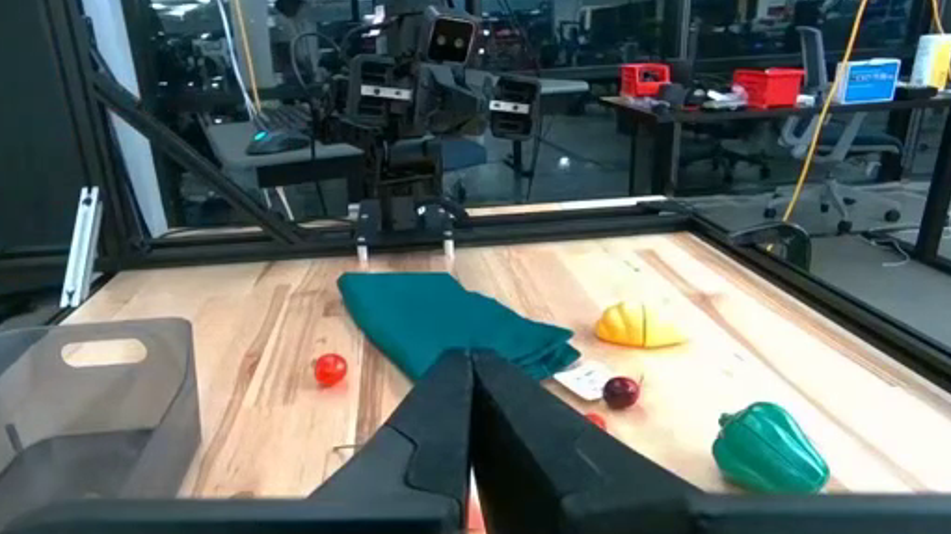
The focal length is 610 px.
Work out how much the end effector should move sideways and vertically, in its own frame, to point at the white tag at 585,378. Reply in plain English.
In the gripper's frame, pointing the fingers straight at the white tag at 585,378 calls for a shift of 11.4 cm to the right and 17.9 cm down.
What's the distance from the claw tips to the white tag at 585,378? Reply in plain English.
The white tag at 585,378 sits 36.4 cm from the gripper's fingertips.
